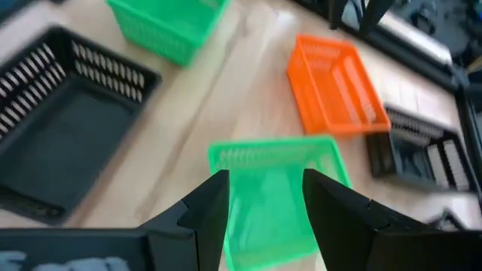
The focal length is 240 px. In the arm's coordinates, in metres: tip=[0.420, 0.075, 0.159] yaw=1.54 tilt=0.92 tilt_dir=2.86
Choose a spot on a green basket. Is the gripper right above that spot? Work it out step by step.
Green basket: at (269, 237)
Going straight down, the gripper lands at: (203, 232)
Offset right in the image ≈ 0.073 m
Offset up in the image ≈ -0.001 m
Image right, in the arm's axes = (cos(yaw), sin(yaw)) = (cos(1.54), sin(1.54)) = (0.031, 1.000)
Image up, in the arm's axes = (-sin(yaw), cos(yaw)) = (-1.000, 0.031)
Move = offset right × image right + offset up × image up = 0.073 × (0.031, 1.000) + (-0.001) × (-1.000, 0.031) = (0.003, 0.073) m
Target = tip + move = (0.420, 0.075) + (0.003, 0.073) = (0.423, 0.148) m
Length of the move = √(0.003² + 0.073²) = 0.073 m
Lined up (within 0.02 m)? 0.073 ≥ 0.02, so no
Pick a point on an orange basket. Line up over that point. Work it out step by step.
Orange basket: at (340, 106)
Going straight down, the gripper lands at: (203, 232)
Offset right in the image ≈ 0.204 m
Offset up in the image ≈ 0.198 m
Image right, in the arm's axes = (cos(yaw), sin(yaw)) = (cos(1.54), sin(1.54)) = (0.031, 1.000)
Image up, in the arm's axes = (-sin(yaw), cos(yaw)) = (-1.000, 0.031)
Move = offset right × image right + offset up × image up = 0.204 × (0.031, 1.000) + 0.198 × (-1.000, 0.031) = (-0.192, 0.210) m
Target = tip + move = (0.420, 0.075) + (-0.192, 0.210) = (0.228, 0.285) m
Length of the move = √((-0.192)² + 0.210²) = 0.285 m
Already lined up (within 0.02 m)? 0.285 ≥ 0.02, so no
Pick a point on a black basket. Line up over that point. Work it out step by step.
Black basket: at (417, 154)
Going straight down, the gripper lands at: (203, 232)
Offset right in the image ≈ 0.356 m
Offset up in the image ≈ 0.141 m
Image right, in the arm's axes = (cos(yaw), sin(yaw)) = (cos(1.54), sin(1.54)) = (0.031, 1.000)
Image up, in the arm's axes = (-sin(yaw), cos(yaw)) = (-1.000, 0.031)
Move = offset right × image right + offset up × image up = 0.356 × (0.031, 1.000) + 0.141 × (-1.000, 0.031) = (-0.130, 0.360) m
Target = tip + move = (0.420, 0.075) + (-0.130, 0.360) = (0.290, 0.435) m
Length of the move = √((-0.130)² + 0.360²) = 0.383 m
Already lined up (within 0.02 m)? 0.383 ≥ 0.02, so no
